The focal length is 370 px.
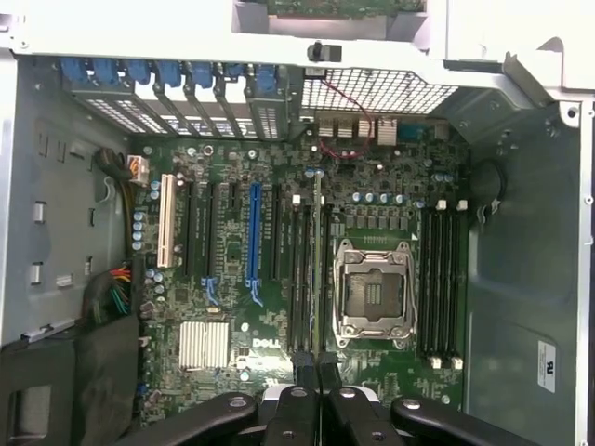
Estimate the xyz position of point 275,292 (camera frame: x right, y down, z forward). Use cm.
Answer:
(-2.0, 6.2, 34.9)

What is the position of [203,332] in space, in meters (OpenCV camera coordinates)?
(-0.088, 0.098, 0.342)

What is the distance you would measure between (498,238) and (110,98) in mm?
322

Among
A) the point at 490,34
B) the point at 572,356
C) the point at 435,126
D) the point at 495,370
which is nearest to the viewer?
the point at 572,356

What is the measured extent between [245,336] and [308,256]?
0.315 ft

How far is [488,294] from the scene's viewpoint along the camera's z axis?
0.320 meters

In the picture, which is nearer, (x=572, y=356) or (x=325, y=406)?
(x=325, y=406)

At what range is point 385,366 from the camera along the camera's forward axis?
349mm

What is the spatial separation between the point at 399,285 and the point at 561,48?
8.60 inches

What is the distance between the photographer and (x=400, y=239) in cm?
35.3

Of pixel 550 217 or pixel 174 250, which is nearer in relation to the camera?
pixel 550 217

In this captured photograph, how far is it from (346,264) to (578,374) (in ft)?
0.610

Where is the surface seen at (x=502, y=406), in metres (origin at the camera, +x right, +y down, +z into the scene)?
(0.164, 0.143, 0.288)

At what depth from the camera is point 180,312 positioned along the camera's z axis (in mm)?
346

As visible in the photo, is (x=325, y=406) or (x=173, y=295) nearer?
(x=325, y=406)

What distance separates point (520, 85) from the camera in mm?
222

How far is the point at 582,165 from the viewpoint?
20.8 cm

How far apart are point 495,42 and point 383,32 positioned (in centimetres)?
12.3

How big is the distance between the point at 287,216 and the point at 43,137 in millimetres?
200

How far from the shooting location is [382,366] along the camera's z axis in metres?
0.349

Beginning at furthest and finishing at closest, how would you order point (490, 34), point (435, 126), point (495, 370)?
1. point (490, 34)
2. point (435, 126)
3. point (495, 370)

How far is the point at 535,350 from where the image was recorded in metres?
0.252

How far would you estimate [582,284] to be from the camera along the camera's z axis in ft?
0.676
